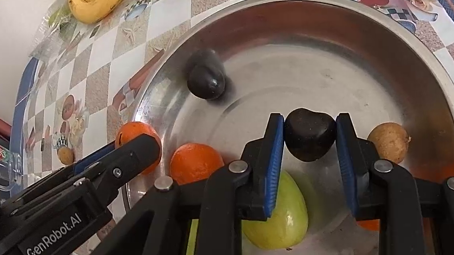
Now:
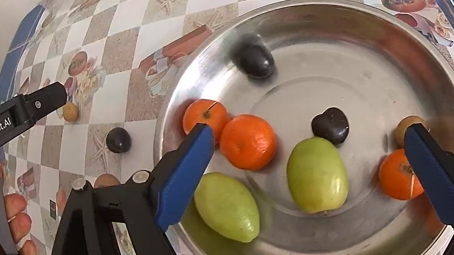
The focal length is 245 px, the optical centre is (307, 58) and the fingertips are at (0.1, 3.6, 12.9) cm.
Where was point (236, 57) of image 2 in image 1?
[186, 80]
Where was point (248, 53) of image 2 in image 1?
[195, 73]
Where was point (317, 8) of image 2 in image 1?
[260, 8]
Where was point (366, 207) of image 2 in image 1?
[341, 235]
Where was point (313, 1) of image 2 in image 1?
[253, 2]
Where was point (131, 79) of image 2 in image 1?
[108, 117]
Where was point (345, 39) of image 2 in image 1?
[300, 37]
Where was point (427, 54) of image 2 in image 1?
[397, 39]
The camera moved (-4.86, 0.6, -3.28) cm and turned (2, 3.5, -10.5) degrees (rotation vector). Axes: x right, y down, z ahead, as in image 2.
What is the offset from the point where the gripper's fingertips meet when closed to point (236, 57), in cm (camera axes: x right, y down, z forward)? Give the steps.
Match in image 1: (186, 80)
Lens distortion: too large to triangulate
Depth by eye ≈ 20.7 cm
Right of the camera ≈ -6.2 cm
Down from the camera ≈ 0.0 cm
From the fingertips = (right, down, depth) − fingertips = (-6.2, 0.0, 20.7) − (0.1, 3.6, 12.9) = (-6.3, -3.6, 7.8) cm
Would the fingertips close on that exact spot? no
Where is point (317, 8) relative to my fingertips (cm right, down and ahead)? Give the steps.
Match in image 1: (260, 8)
Lens distortion: small
Without the rotation = (260, 8) rotated by (-2, -3.5, 10.5) degrees = (254, 7)
Parallax in x = 254 − 317 = -63 px
Pixels from centre = 254 − 307 = -53 px
Depth = (focal length × move right − pixels from centre × move ahead) / parallax = (245 × (-4.86) − (-53) × (-3.28)) / (-63) = (-1190.7 − 173.84) / (-63) = -1364.54 / (-63) = 21.7 cm
Right of the camera = (x − centre x) × depth / focal length = (317 − 307) × 21.7 / 245 = 0.9 cm
Down from the camera = (y − centre y) × depth / focal length = (8 − 58) × 21.7 / 245 = -4.4 cm
From the fingertips = (right, down, depth) − fingertips = (0.9, -4.4, 21.7) − (0.1, 3.6, 12.9) = (0.8, -8.0, 8.8) cm
Would the fingertips close on that exact spot? no
